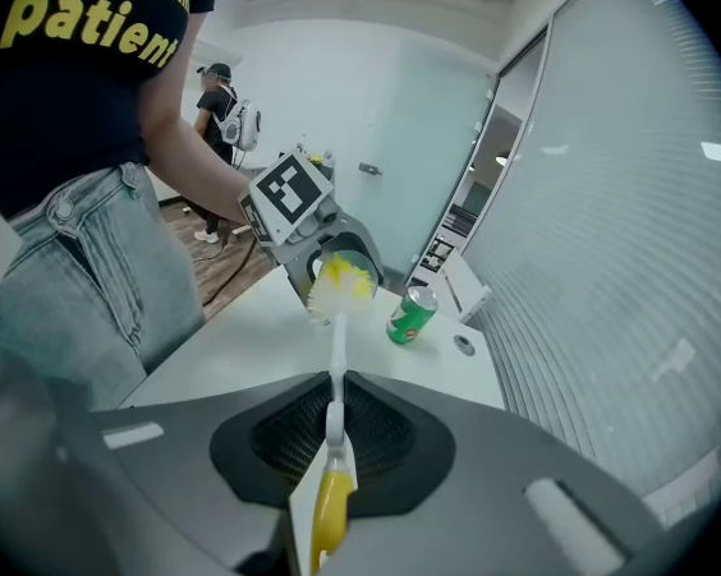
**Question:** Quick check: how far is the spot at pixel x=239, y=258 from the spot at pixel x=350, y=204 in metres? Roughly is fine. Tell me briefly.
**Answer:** roughly 1.3 m

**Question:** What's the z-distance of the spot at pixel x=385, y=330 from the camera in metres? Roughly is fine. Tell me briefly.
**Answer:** Estimated at 0.4 m.

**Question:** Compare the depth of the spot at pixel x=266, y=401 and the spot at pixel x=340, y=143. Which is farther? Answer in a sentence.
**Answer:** It would be the spot at pixel x=340, y=143.

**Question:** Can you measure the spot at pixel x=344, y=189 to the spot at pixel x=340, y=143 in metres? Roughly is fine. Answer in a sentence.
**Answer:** I get 0.5 m.

